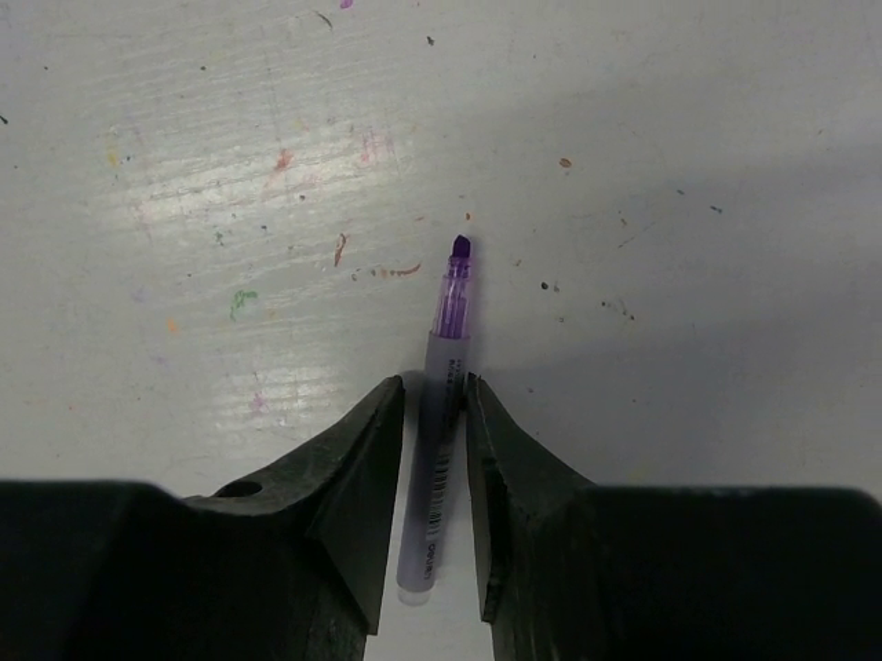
how wide would u say the slim translucent purple pen at x=445, y=344 is
Answer in millimetres. No need to be exact. Write numbers in words.
Eleven millimetres.
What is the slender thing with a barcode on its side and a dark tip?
It is an uncapped purple marker or felt-tip pen.
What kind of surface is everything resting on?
A scuffed whitish-grey surface with colourful specks and stains
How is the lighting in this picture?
The lighting is rather dim, with a soft glare on the left and shadows on the right.
